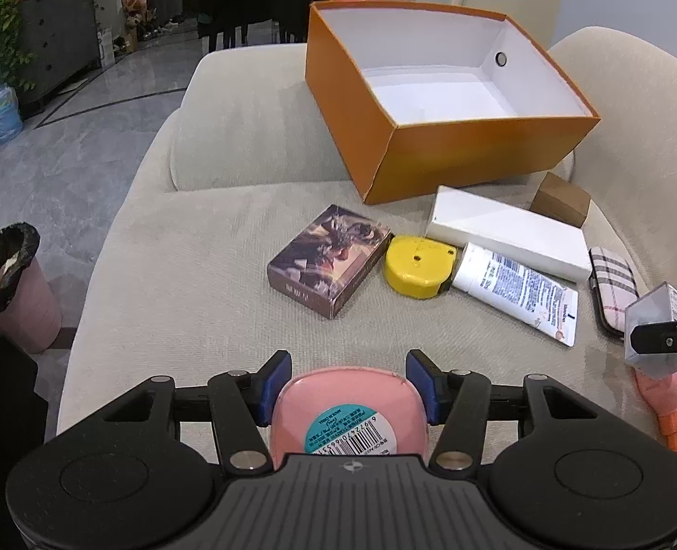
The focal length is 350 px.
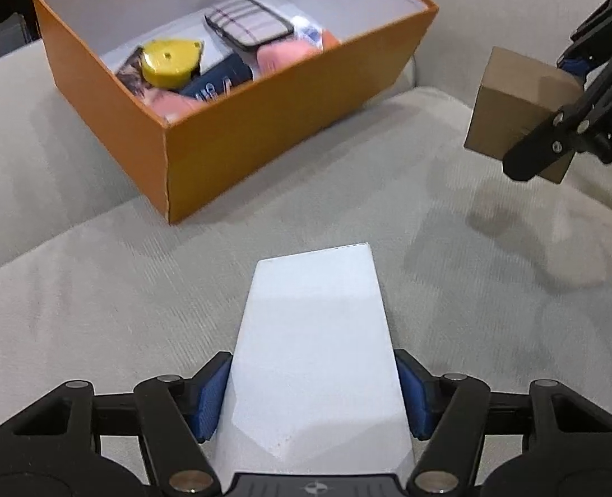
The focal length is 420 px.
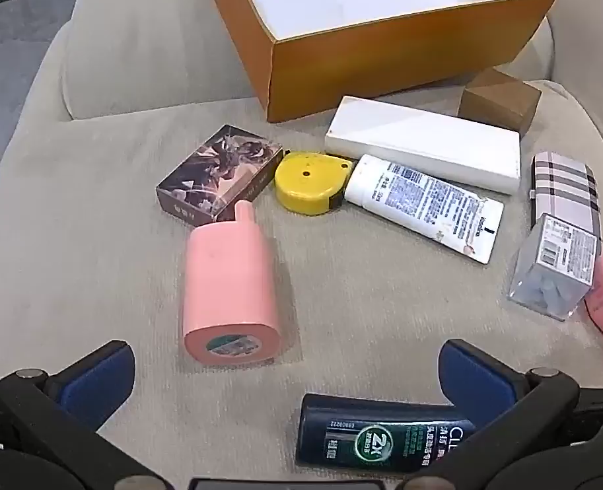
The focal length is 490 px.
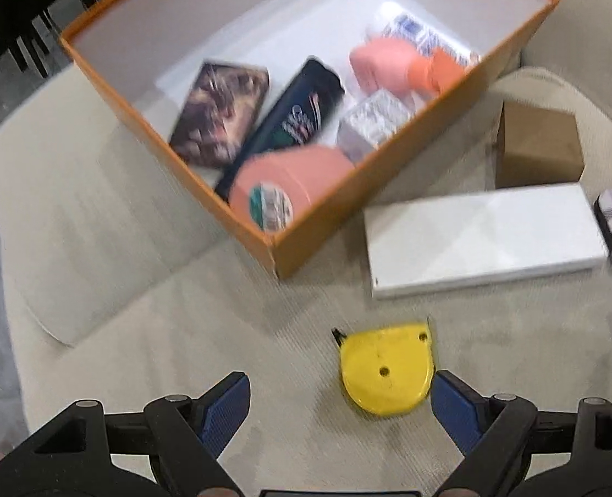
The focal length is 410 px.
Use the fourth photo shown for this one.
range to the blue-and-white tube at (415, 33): 11 in
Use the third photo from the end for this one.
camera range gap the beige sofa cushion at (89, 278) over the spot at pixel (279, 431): 5 in
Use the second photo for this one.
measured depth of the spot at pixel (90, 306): 8 in
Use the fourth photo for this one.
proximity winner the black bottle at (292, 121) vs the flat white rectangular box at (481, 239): The flat white rectangular box
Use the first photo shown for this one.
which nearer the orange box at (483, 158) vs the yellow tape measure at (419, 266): The yellow tape measure
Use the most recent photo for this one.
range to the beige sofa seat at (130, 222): 12 in
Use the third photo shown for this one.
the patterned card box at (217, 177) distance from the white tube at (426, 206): 6 in
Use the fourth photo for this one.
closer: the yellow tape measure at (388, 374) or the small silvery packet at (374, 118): The yellow tape measure
